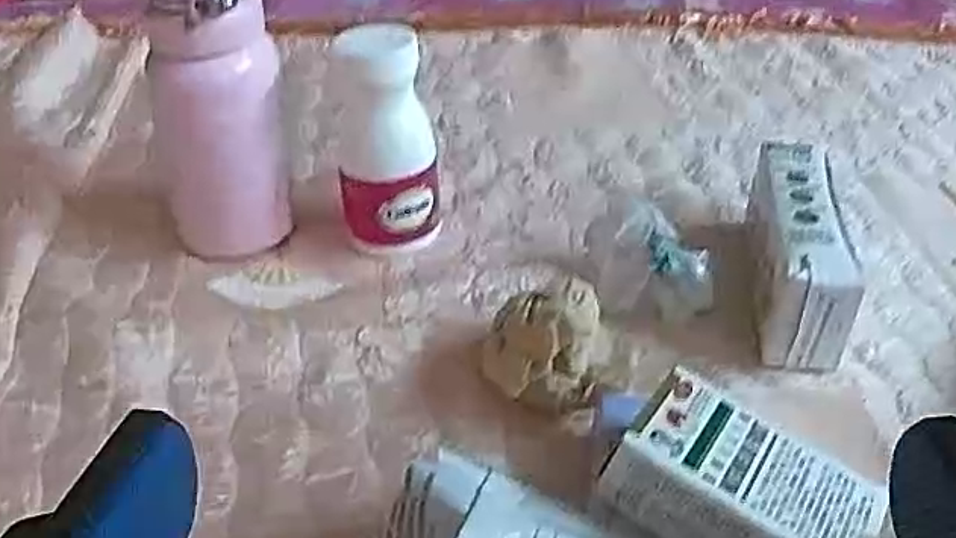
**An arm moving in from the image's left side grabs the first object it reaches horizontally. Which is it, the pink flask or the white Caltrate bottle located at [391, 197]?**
the pink flask

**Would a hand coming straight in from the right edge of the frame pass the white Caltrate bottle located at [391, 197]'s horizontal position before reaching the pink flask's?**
yes

